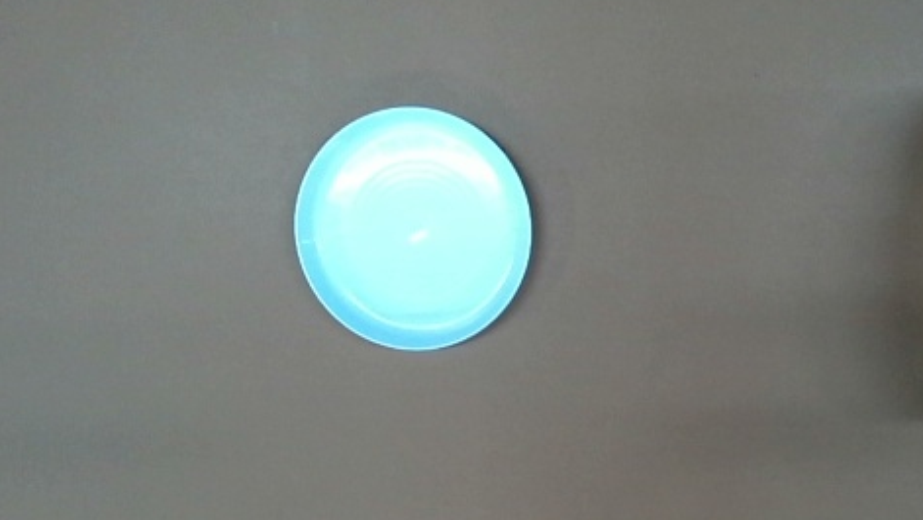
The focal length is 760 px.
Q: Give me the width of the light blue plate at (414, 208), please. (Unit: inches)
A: 7.2
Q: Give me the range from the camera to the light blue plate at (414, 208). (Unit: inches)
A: 23.5
